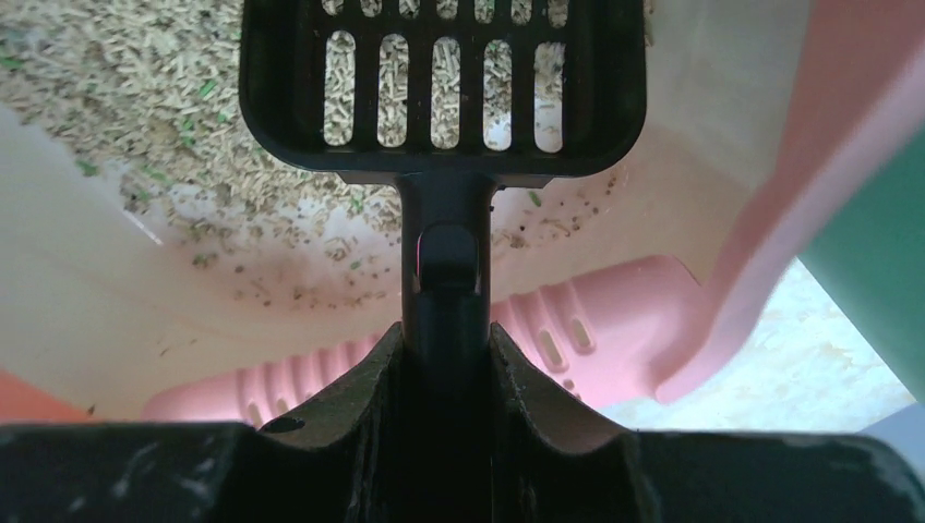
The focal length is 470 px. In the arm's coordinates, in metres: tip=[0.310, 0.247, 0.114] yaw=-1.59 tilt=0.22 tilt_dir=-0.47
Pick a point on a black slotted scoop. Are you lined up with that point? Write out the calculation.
Black slotted scoop: pixel (447, 180)
Going straight down, the gripper lands at: (450, 329)
Offset right in the image ≈ -0.001 m
Offset up in the image ≈ 0.053 m
Image right, in the arm's axes = (cos(yaw), sin(yaw)) = (cos(-1.59), sin(-1.59)) = (-0.019, -1.000)
Image up, in the arm's axes = (-sin(yaw), cos(yaw)) = (1.000, -0.019)
Move = offset right * image right + offset up * image up = -0.001 * (-0.019, -1.000) + 0.053 * (1.000, -0.019) = (0.053, 0.000) m
Target = tip + move = (0.310, 0.247) + (0.053, 0.000) = (0.363, 0.247) m
Distance to move = sqrt(0.053^2 + 0.000^2) = 0.053 m
Lined up (within 0.02 m)? 0.053 >= 0.02, so no
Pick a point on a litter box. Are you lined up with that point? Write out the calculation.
Litter box: pixel (631, 291)
Going straight down, the gripper lands at: (450, 329)
Offset right in the image ≈ 0.060 m
Offset up in the image ≈ 0.006 m
Image right, in the arm's axes = (cos(yaw), sin(yaw)) = (cos(-1.59), sin(-1.59)) = (-0.019, -1.000)
Image up, in the arm's axes = (-sin(yaw), cos(yaw)) = (1.000, -0.019)
Move = offset right * image right + offset up * image up = 0.060 * (-0.019, -1.000) + 0.006 * (1.000, -0.019) = (0.005, -0.060) m
Target = tip + move = (0.310, 0.247) + (0.005, -0.060) = (0.315, 0.187) m
Distance to move = sqrt(0.005^2 + (-0.060)^2) = 0.060 m
Lined up (within 0.02 m)? 0.060 >= 0.02, so no
